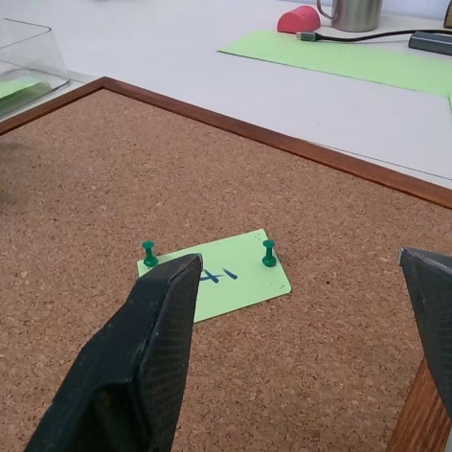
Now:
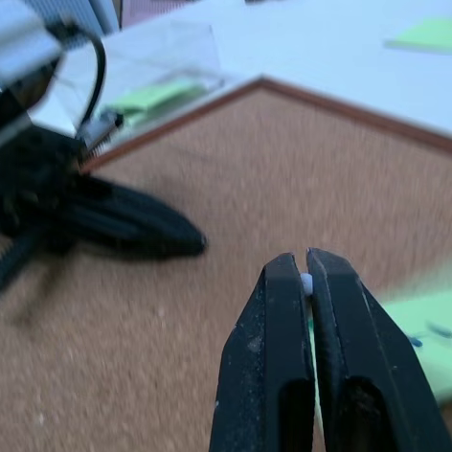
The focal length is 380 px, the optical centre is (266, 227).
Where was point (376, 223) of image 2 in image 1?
[197, 191]
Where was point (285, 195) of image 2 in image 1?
[127, 176]
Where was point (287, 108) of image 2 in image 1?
[129, 107]
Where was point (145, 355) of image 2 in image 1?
[11, 303]
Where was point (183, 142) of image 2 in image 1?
[30, 137]
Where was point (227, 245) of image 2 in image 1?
[79, 217]
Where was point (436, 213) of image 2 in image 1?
[238, 180]
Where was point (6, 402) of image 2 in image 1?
out of view
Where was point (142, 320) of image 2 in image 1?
[5, 279]
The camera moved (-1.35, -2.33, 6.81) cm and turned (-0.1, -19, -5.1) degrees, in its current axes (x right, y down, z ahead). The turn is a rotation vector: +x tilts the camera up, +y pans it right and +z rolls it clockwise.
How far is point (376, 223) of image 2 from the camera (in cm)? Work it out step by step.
In image 1: (197, 191)
Lens distortion: small
With the camera's turn undone = (197, 191) rotated by (0.1, 19, 5.1) degrees = (328, 190)
Parallax in x = 328 - 376 = -48 px
Pixels from centre = 328 - 266 = 62 px
Depth = (focal length × move right - pixels from centre × move ahead) / parallax = (380 × (-1.35) - 62 × 6.81) / (-48) = (-513 - 422.22) / (-48) = -935.22 / (-48) = 19.5 cm
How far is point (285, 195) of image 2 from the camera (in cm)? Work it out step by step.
In image 1: (127, 176)
Lens distortion: small
With the camera's turn undone = (127, 176) rotated by (0.1, 19, 5.1) degrees = (263, 172)
Parallax in y = 172 - 195 = -23 px
Pixels from centre = 172 - 227 = -55 px
Depth = (focal length × move down - pixels from centre × move ahead) / parallax = (380 × (-2.33) - (-55) × 6.81) / (-23) = (-885.4 - (-374.55)) / (-23) = -510.85 / (-23) = 22.2 cm
